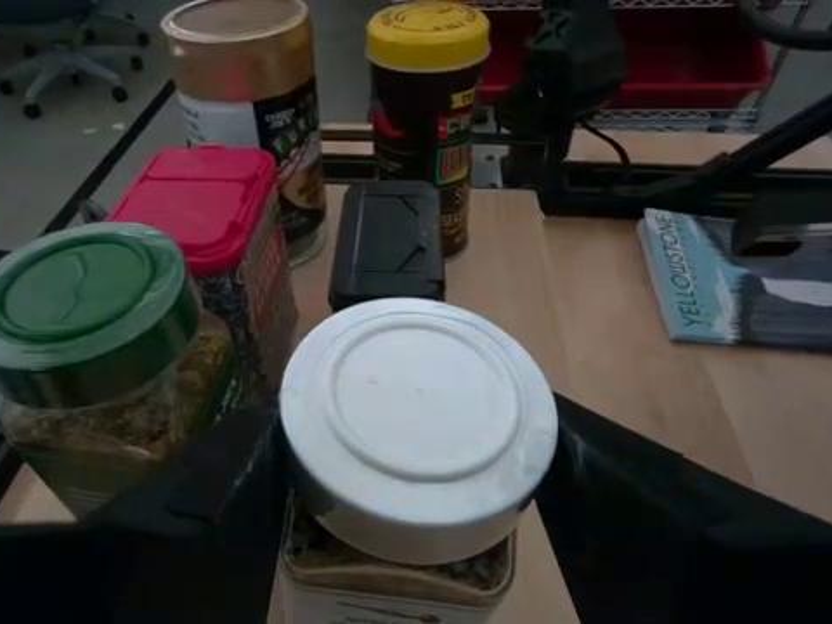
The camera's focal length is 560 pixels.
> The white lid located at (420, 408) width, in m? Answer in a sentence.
To fit around the white lid located at (420, 408), the fingers should spread 0.044 m.
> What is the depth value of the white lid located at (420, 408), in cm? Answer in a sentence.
In this image, the depth of the white lid located at (420, 408) is roughly 8.8 cm.
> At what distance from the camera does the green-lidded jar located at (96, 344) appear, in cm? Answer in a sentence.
Looking through the camera, the green-lidded jar located at (96, 344) is about 10.3 cm away.
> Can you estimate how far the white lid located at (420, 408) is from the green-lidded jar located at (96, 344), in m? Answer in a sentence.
As the crow flies, the green-lidded jar located at (96, 344) to the white lid located at (420, 408) is 0.061 m.
